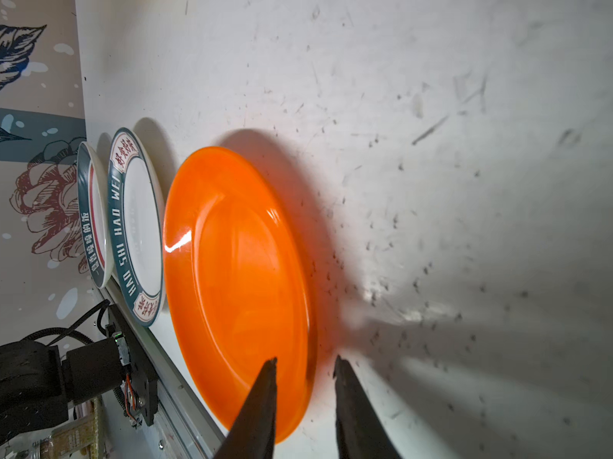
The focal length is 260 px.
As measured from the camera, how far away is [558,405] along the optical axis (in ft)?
0.207

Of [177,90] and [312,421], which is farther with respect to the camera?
[177,90]

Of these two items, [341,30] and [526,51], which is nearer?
[526,51]

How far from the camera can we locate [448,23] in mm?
71

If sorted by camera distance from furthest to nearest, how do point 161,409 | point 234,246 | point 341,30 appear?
point 161,409, point 234,246, point 341,30

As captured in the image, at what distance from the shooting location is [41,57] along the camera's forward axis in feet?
1.501

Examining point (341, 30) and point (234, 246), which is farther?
point (234, 246)

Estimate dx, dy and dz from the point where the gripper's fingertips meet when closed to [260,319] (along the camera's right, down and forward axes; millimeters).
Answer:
(-23, -5, 40)

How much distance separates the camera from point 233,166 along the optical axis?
4.83 inches

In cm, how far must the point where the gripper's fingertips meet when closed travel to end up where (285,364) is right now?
3.1

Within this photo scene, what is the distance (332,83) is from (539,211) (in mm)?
76

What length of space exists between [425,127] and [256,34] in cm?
9.8

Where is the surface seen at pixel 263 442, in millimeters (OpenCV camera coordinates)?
(-11, 51, 67)

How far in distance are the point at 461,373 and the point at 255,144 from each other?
0.123 metres

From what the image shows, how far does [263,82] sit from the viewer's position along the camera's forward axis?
12.5 cm

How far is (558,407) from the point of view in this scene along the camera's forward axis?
6.3 centimetres

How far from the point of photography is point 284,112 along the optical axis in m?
0.117

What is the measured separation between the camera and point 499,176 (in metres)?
0.067

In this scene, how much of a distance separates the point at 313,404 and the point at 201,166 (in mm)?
128

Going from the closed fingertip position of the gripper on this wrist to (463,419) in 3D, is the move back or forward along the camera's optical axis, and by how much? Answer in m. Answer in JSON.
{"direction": "back", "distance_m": 0.017}

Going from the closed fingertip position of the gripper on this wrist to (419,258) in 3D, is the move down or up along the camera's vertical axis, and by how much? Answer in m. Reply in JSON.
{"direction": "up", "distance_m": 0.041}

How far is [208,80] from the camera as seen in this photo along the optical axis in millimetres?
160

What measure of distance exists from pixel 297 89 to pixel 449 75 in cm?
6.1

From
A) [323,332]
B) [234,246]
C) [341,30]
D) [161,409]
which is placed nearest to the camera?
[341,30]

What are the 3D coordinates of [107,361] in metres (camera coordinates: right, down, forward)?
(-0.254, 0.158, 0.331)

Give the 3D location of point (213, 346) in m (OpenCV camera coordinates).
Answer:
(-0.061, 0.072, 0.171)

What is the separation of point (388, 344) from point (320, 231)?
48mm
